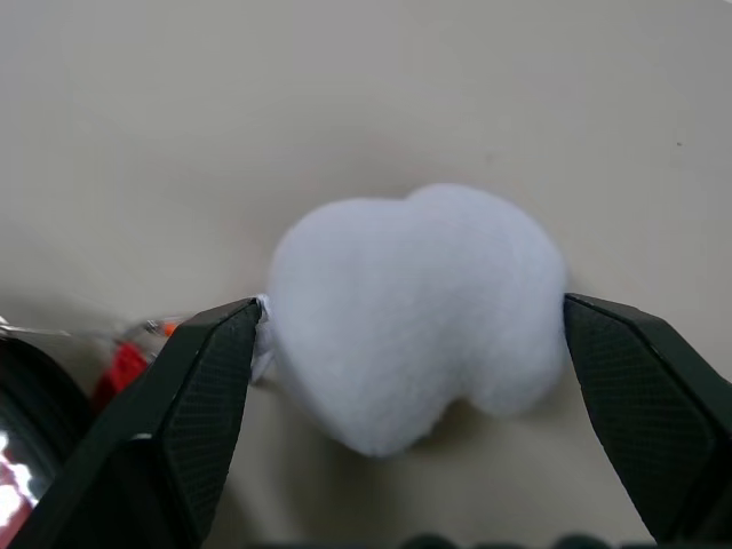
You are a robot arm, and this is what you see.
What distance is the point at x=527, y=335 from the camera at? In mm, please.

It's 88 mm away.

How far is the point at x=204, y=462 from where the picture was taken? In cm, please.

Approximately 6.9 cm.

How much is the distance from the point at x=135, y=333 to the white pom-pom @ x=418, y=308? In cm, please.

Looks like 7.5 cm.

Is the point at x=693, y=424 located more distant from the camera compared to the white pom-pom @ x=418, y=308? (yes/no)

No

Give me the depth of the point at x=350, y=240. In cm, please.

I'd estimate 9.0 cm.

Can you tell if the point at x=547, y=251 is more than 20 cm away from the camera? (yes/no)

No

